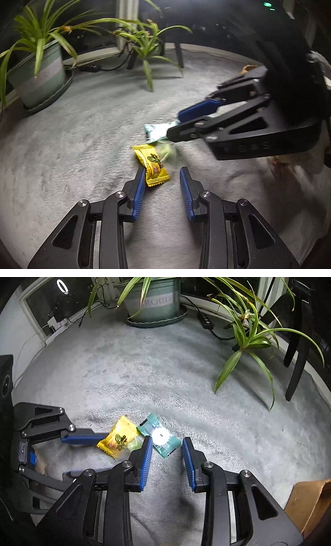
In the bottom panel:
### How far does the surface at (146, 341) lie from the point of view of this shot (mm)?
roughly 210 mm

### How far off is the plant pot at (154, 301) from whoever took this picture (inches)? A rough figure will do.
roughly 7 in

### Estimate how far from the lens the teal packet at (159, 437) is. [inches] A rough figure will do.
roughly 5 in

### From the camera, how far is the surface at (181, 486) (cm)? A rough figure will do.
roughly 11 cm

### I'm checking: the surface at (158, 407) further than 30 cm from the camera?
no

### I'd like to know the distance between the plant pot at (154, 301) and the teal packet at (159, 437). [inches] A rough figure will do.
roughly 9 in

